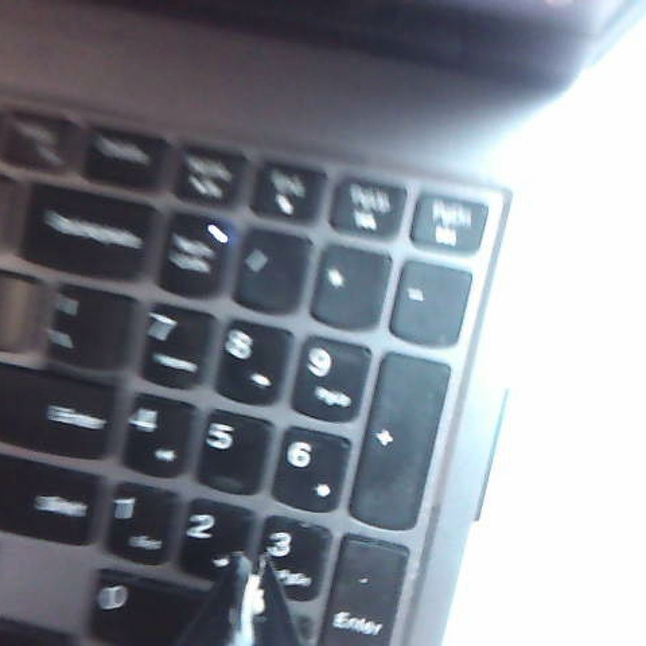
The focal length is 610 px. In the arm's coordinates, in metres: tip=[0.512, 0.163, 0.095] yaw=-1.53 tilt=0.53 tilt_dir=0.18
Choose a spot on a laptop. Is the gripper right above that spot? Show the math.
Laptop: pixel (186, 238)
Spot straight below the gripper: (271, 504)
Error right in the image ≈ -0.017 m
Error up in the image ≈ 0.052 m
Image right, in the arm's axes = (cos(yaw), sin(yaw)) = (cos(-1.53), sin(-1.53)) = (0.041, -0.999)
Image up, in the arm's axes = (-sin(yaw), cos(yaw)) = (0.999, 0.041)
Move = error right × image right + error up × image up = -0.017 × (0.041, -0.999) + 0.052 × (0.999, 0.041) = (0.051, 0.019) m
New position = tip + move = (0.512, 0.163) + (0.051, 0.019) = (0.563, 0.182) m
Distance to move = √(0.051² + 0.019²) = 0.054 m
Lined up (within 0.02 m)? 0.054 ≥ 0.02, so no
